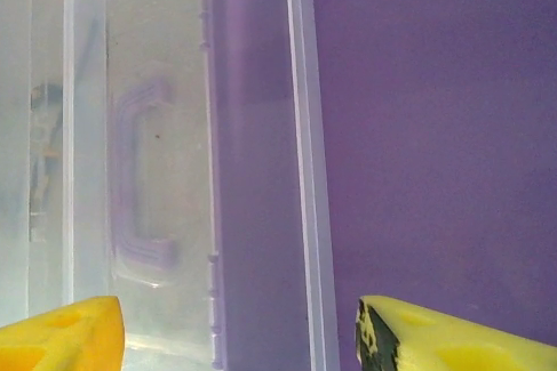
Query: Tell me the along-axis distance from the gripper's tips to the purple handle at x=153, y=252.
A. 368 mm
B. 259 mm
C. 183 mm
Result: C
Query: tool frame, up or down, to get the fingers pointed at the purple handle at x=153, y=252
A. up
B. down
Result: B
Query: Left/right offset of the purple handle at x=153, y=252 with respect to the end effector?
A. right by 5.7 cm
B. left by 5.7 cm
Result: B
